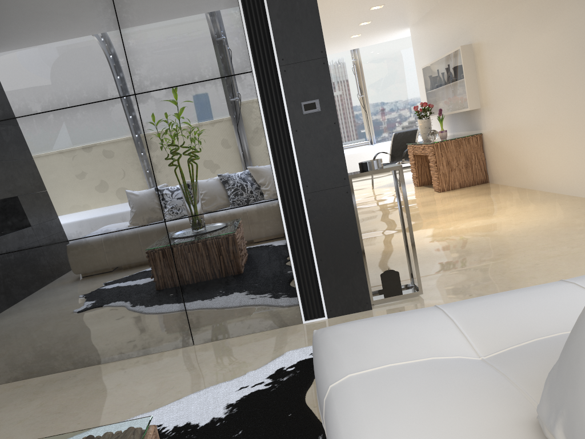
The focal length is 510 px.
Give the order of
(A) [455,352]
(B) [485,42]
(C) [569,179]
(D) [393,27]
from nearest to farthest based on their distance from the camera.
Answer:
(A) [455,352] < (C) [569,179] < (B) [485,42] < (D) [393,27]

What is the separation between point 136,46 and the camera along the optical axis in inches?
117

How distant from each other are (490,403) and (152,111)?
8.24 feet

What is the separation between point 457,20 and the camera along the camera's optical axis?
761 centimetres

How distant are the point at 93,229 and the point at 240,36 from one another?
4.79ft

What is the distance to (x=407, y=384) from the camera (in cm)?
127

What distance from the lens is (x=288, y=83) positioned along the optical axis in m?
3.03

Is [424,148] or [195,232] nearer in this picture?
[195,232]

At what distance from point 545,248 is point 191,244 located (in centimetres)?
263

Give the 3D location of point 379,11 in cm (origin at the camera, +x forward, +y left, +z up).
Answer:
(800, -137, 328)

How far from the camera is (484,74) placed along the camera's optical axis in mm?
7070

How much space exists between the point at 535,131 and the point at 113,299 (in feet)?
16.9

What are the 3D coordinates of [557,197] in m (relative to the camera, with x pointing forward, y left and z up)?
(5.57, -2.92, 0.24)

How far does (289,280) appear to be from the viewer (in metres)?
3.20

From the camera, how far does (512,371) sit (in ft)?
4.16

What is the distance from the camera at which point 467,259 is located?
393cm

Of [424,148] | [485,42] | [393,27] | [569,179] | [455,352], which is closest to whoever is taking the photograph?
[455,352]

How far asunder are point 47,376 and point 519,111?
584cm

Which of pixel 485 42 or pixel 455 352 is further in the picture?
pixel 485 42

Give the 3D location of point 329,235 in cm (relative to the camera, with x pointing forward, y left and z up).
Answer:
(317, -23, -10)

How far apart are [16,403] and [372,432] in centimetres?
254

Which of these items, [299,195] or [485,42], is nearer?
[299,195]

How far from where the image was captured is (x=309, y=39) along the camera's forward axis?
3.00 m
